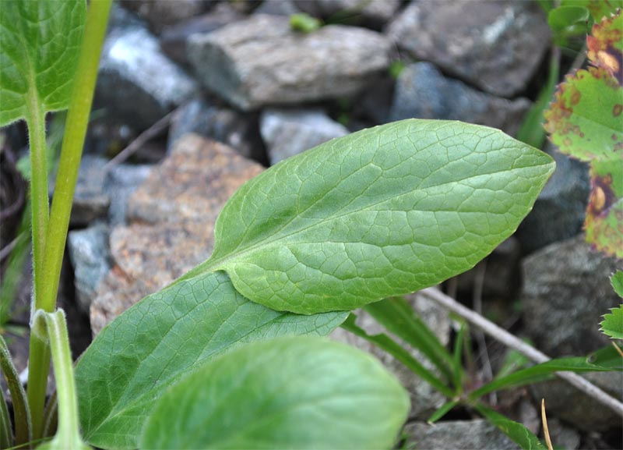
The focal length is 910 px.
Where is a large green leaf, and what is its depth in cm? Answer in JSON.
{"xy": [376, 213], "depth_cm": 19.8}
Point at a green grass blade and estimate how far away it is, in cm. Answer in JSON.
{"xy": [398, 354], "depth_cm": 24.4}
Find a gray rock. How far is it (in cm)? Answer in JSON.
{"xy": [285, 61], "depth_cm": 33.8}
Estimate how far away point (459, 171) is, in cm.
19.4
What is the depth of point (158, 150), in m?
0.350
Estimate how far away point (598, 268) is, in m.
0.270
